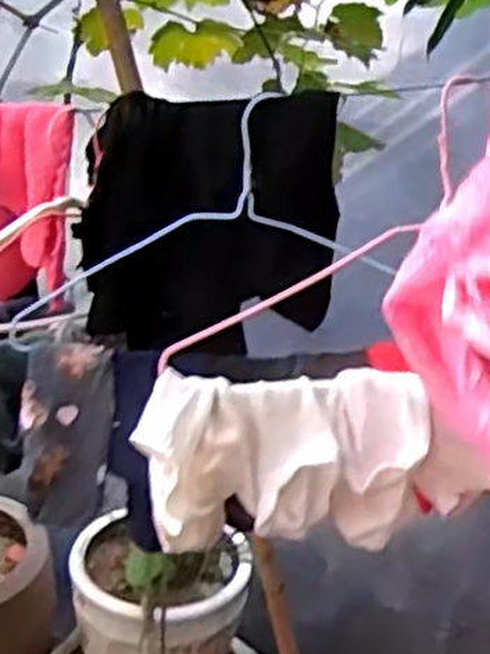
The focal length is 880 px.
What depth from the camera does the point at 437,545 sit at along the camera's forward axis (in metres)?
1.989

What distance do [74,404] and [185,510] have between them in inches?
6.27

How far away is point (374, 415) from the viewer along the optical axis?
1.902ft

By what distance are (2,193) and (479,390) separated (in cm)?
63.4

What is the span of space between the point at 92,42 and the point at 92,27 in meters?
0.036

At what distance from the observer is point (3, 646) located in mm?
1826

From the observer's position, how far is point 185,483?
0.552 m

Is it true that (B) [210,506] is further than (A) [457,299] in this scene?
Yes

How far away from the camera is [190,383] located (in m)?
0.558

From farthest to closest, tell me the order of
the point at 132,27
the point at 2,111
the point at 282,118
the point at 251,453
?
the point at 132,27 > the point at 2,111 > the point at 282,118 > the point at 251,453

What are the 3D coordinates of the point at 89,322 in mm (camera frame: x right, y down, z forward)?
(-133, -4, 749)

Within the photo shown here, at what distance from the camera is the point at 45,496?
2.219 ft

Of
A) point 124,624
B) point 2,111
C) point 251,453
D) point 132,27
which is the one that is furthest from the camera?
point 124,624

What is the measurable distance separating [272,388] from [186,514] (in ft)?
0.311

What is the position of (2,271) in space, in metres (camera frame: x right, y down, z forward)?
(-0.228, -0.052, 0.814)

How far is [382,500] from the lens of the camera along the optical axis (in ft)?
2.003

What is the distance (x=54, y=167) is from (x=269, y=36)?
0.717 m

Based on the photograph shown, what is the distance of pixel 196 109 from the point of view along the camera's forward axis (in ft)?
2.283

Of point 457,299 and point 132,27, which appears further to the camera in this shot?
point 132,27

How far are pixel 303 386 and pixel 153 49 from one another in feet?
3.770

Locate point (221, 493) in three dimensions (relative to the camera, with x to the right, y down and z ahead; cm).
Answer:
(-1.5, 10.5, 57.4)

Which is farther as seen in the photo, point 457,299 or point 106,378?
point 106,378

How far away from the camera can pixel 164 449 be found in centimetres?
54.3
